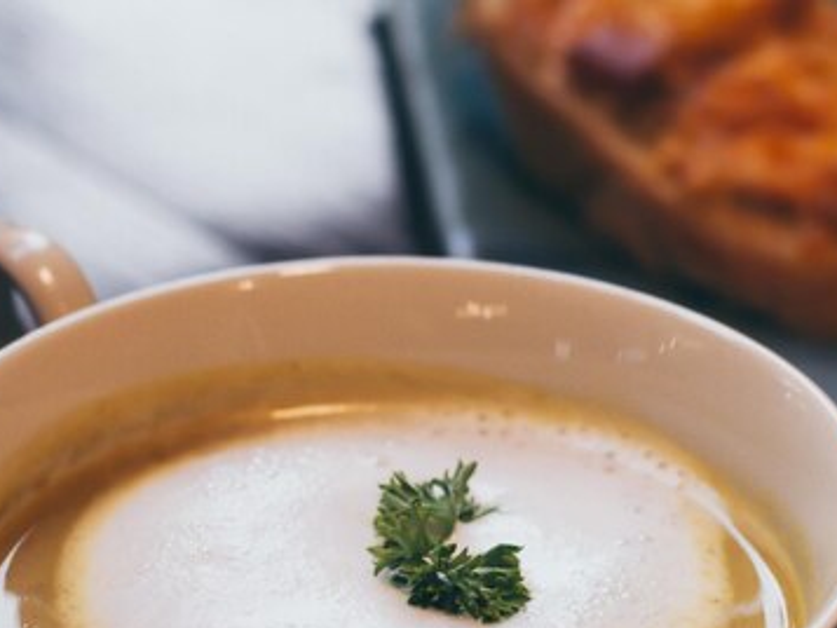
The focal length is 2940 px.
- camera range to the creamy soup: 0.351 metres
- the creamy soup @ (303, 608) → the parsley garnish @ (439, 558) length: 0.017 metres
- distance camera to the bowl handle @ (3, 282): 0.390 metres
- the bowl handle @ (3, 282)–pixel (10, 261) distance: 0.010 metres
